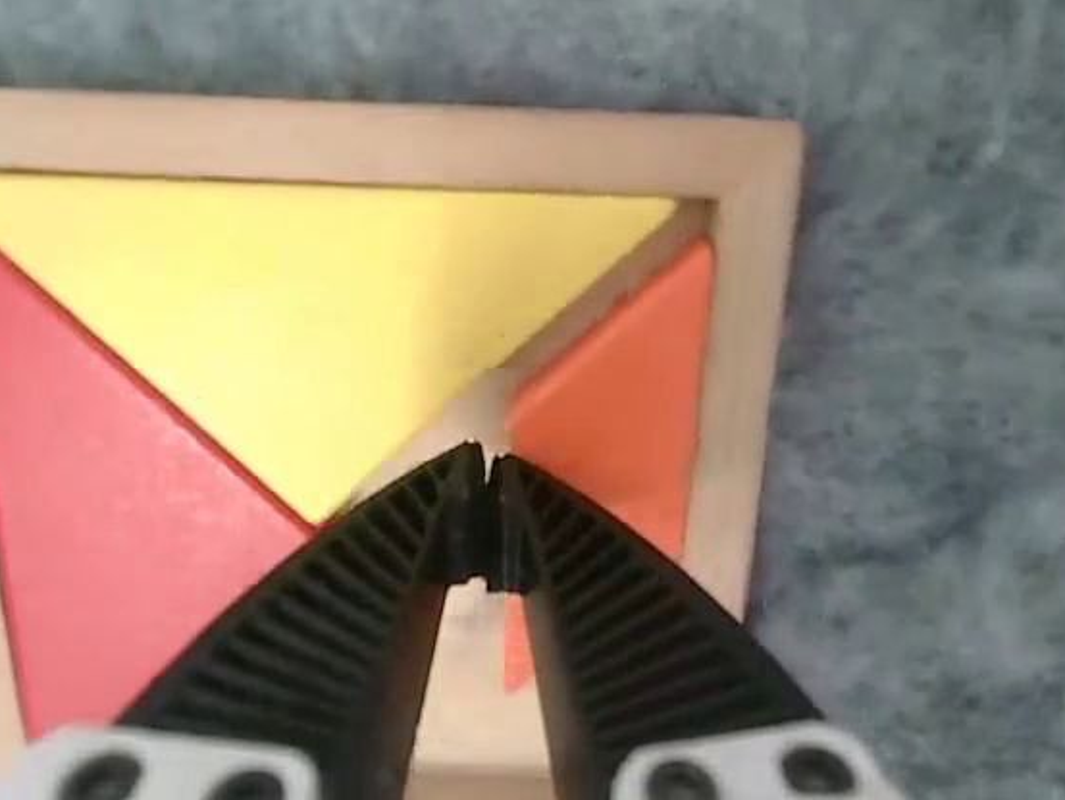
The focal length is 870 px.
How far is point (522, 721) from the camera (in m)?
0.15
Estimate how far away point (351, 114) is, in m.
0.11
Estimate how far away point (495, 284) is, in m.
0.12
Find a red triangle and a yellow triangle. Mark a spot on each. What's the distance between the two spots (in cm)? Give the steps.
Red triangle: at (605, 419), depth ≈ 12.1 cm
Yellow triangle: at (311, 319), depth ≈ 11.7 cm
Difference in the image plane ≈ 4.2 cm
Depth difference = 12.1 - 11.7 = 0.4 cm
Total distance = √(difference in the image plane² + depth difference²) = √(4.2² + 0.4²) = 4.2 cm
